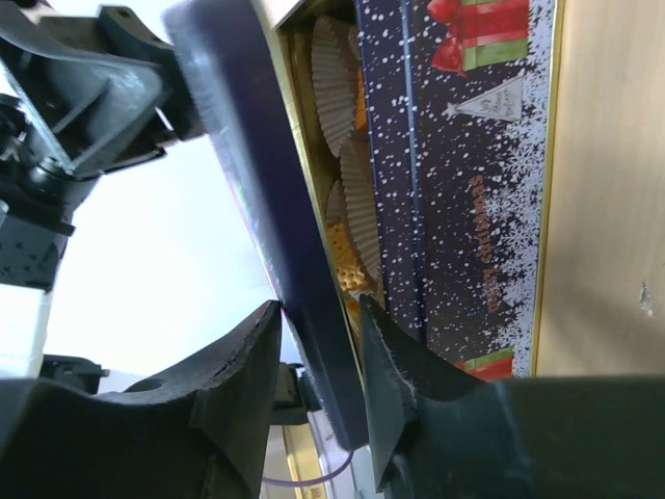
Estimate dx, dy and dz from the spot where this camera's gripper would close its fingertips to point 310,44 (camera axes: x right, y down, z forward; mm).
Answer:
(-8, -133, 74)

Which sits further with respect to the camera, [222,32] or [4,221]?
[4,221]

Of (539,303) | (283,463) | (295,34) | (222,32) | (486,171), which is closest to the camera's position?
(222,32)

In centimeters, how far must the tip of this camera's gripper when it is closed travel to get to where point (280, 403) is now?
47.4

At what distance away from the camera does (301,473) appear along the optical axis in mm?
784

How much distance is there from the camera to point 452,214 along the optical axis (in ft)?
0.377

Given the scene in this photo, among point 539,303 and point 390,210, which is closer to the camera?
point 390,210

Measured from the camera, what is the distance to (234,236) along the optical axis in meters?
0.797

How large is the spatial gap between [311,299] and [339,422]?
0.190 feet

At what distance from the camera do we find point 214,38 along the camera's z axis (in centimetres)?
9.2

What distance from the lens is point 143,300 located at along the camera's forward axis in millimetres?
801

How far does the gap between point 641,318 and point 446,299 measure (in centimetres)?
4.9

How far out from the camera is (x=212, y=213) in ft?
2.516

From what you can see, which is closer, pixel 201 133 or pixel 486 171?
pixel 486 171

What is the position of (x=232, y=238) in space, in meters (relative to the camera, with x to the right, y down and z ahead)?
(-0.198, -0.027, 0.798)

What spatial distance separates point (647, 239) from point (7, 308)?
0.455m

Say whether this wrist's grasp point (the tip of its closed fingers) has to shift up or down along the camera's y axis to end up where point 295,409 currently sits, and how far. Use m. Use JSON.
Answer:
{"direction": "down", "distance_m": 0.204}

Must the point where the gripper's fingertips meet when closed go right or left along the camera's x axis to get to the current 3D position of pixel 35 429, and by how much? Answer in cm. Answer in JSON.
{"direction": "left", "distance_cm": 1.8}

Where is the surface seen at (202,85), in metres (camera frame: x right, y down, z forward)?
(-0.032, -0.040, 0.098)

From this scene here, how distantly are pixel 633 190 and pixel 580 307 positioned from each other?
0.039 meters

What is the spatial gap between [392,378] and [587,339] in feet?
0.253

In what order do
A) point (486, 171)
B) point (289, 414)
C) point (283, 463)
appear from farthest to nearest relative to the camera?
1. point (283, 463)
2. point (289, 414)
3. point (486, 171)

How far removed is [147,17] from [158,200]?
0.948 ft

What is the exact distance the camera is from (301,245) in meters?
0.121

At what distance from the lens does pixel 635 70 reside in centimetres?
8.8

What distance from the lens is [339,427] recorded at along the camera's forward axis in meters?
0.159

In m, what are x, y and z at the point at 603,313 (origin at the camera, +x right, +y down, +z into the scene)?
(0.074, 0.017, 0.112)
